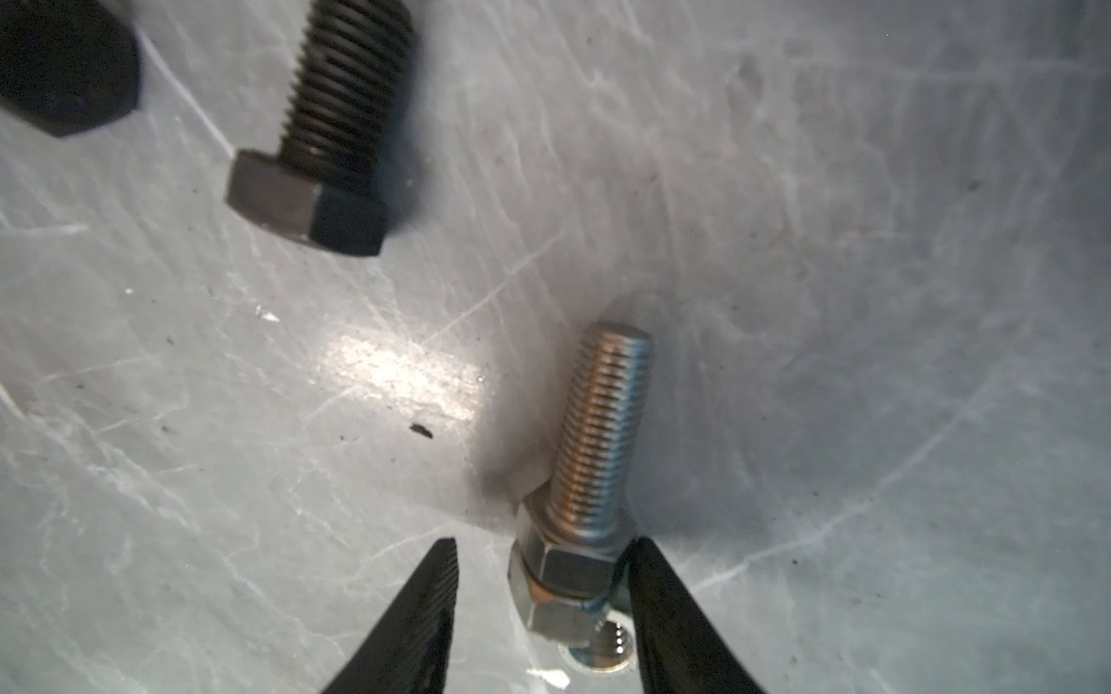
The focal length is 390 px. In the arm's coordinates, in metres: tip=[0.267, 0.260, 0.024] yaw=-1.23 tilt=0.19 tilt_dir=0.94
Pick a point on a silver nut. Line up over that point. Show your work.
Silver nut: at (573, 565)
Spot straight below the gripper: (539, 559)
Offset right in the picture ≈ 0.008 m
Offset up in the picture ≈ 0.012 m
Picture right, in the arm's axes = (cos(yaw), sin(yaw)) = (cos(-1.23), sin(-1.23)) = (0.334, -0.942)
Picture up, in the arm's axes = (-sin(yaw), cos(yaw)) = (0.942, 0.334)
Move = offset right · picture right + offset up · picture up = 0.008 · (0.334, -0.942) + 0.012 · (0.942, 0.334) = (0.014, -0.004) m
New position = tip + move = (0.267, 0.260) + (0.014, -0.004) = (0.281, 0.256) m
Distance to move = √(0.014² + (-0.004)²) = 0.015 m
Already lined up (within 0.02 m)? 0.015 < 0.02, so yes
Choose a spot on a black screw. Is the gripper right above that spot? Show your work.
Black screw: at (302, 194)
Spot straight below the gripper: (539, 559)
Offset right in the picture ≈ -0.035 m
Offset up in the picture ≈ 0.078 m
Picture right, in the arm's axes = (cos(yaw), sin(yaw)) = (cos(-1.23), sin(-1.23)) = (0.334, -0.942)
Picture up, in the arm's axes = (-sin(yaw), cos(yaw)) = (0.942, 0.334)
Move = offset right · picture right + offset up · picture up = -0.035 · (0.334, -0.942) + 0.078 · (0.942, 0.334) = (0.062, 0.059) m
New position = tip + move = (0.267, 0.260) + (0.062, 0.059) = (0.329, 0.319) m
Distance to move = √(0.062² + 0.059²) = 0.086 m
Lined up (within 0.02 m)? 0.086 ≥ 0.02, so no
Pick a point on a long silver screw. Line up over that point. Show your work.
Long silver screw: at (615, 350)
Spot straight below the gripper: (539, 559)
Offset right in the picture ≈ 0.015 m
Offset up in the picture ≈ 0.051 m
Picture right, in the arm's axes = (cos(yaw), sin(yaw)) = (cos(-1.23), sin(-1.23)) = (0.334, -0.942)
Picture up, in the arm's axes = (-sin(yaw), cos(yaw)) = (0.942, 0.334)
Move = offset right · picture right + offset up · picture up = 0.015 · (0.334, -0.942) + 0.051 · (0.942, 0.334) = (0.053, 0.003) m
New position = tip + move = (0.267, 0.260) + (0.053, 0.003) = (0.320, 0.263) m
Distance to move = √(0.053² + 0.003²) = 0.053 m
Already lined up (within 0.02 m)? 0.053 ≥ 0.02, so no
